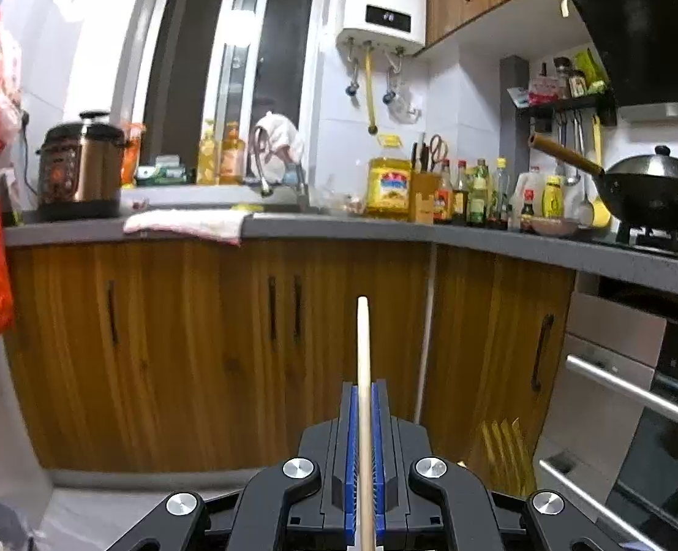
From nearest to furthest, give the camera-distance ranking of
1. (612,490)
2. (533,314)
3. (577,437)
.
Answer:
(612,490), (577,437), (533,314)

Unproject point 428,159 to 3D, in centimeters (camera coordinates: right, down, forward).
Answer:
(33.4, -44.6, 136.9)

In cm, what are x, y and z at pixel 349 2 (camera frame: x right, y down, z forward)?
(1.8, -106.5, 119.2)

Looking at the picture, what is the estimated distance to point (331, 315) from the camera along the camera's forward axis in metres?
0.966

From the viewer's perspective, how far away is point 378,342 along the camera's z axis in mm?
1021

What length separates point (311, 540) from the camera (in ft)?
0.201

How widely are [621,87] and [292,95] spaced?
51.16 inches

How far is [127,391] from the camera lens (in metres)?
0.832

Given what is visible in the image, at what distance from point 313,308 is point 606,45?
1135 mm

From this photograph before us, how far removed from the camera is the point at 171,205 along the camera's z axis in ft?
4.241

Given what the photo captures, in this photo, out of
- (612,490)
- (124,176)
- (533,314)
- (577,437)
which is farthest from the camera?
(124,176)

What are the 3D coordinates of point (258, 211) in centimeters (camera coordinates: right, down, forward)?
(-28.4, -22.4, 129.1)

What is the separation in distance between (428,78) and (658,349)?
1463 millimetres

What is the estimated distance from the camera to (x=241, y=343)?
2.974 ft

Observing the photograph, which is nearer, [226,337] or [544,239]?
[544,239]

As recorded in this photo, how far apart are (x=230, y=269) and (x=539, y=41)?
50.66 inches

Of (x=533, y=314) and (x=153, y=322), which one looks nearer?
(x=533, y=314)

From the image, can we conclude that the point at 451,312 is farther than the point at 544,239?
Yes

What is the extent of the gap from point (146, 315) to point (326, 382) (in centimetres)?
50.5

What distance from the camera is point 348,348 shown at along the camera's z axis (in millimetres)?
997

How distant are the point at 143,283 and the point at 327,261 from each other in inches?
17.98

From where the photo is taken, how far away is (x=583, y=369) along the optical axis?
1.589ft

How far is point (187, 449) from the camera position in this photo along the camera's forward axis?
0.907 meters
